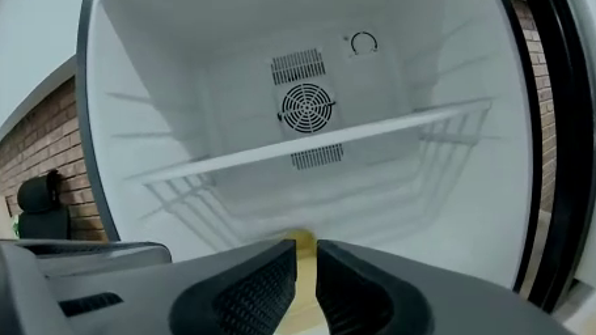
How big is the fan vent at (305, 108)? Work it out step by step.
True size ≈ 8.3 cm
Edge pixels: (288, 126), (324, 91)
Apparent size = √((324 - 288)² + (126 - 91)²) = 50 px
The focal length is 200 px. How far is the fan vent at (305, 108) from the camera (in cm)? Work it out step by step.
Distance = focal length · true size / apparent size = 200 · 8.3 / 50 = 33.2 cm
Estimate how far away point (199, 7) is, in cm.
19.3
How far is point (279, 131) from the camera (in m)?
0.333
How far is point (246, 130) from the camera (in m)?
0.336
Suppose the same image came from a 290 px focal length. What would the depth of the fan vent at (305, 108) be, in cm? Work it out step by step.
Distance = focal length · true size / apparent size = 290 · 8.3 / 50 = 48.1 cm
